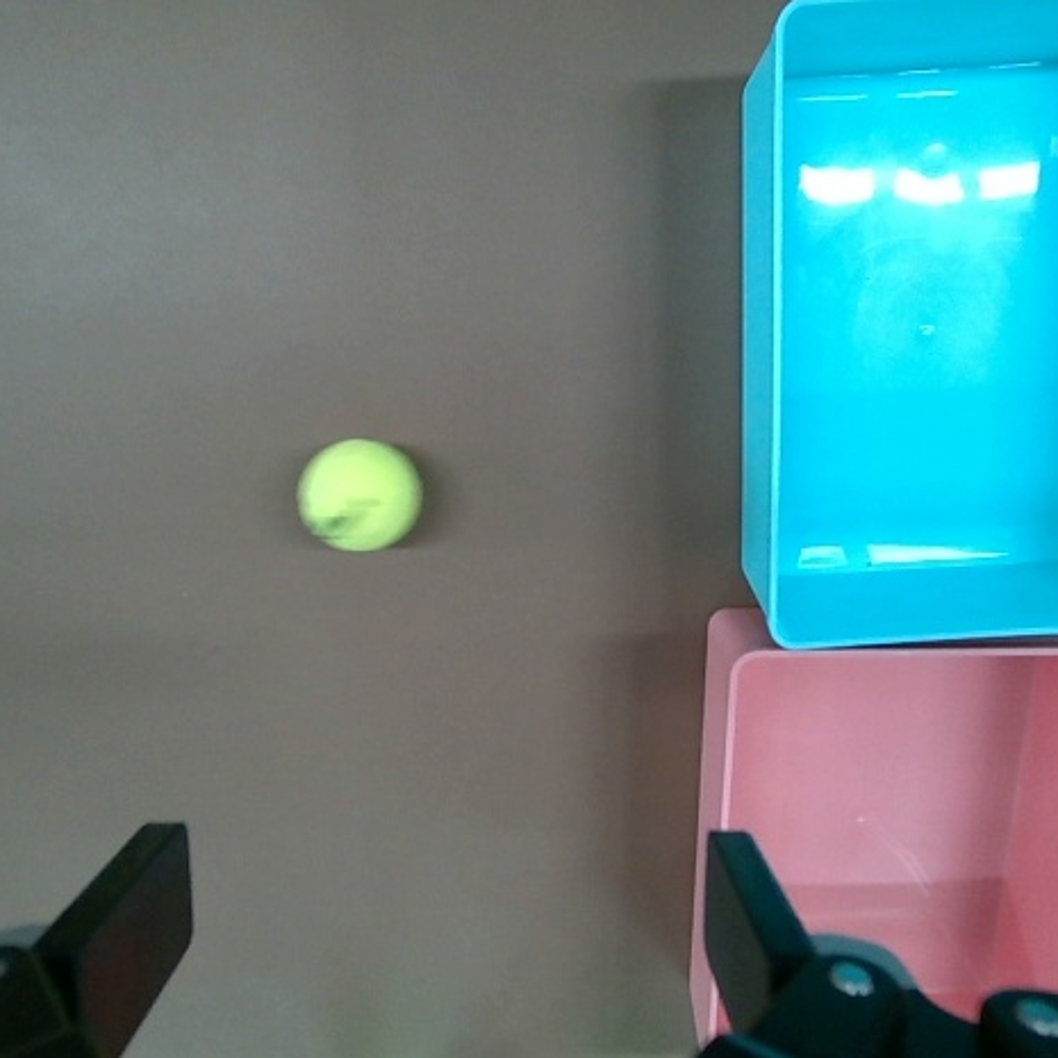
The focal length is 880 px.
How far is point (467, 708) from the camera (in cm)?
58.9
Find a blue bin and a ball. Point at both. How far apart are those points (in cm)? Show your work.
Blue bin: pixel (761, 321), depth ~ 46.8 cm
Ball: pixel (360, 494), depth ~ 49.8 cm
Difference across the image ~ 23.6 cm
Depth difference = 49.8 - 46.8 = 3.0 cm
Distance = sqrt(difference across the image**2 + depth difference**2) = sqrt(23.6**2 + 3.0**2) = 23.8 cm
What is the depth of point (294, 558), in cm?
56.5
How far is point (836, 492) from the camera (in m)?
0.557
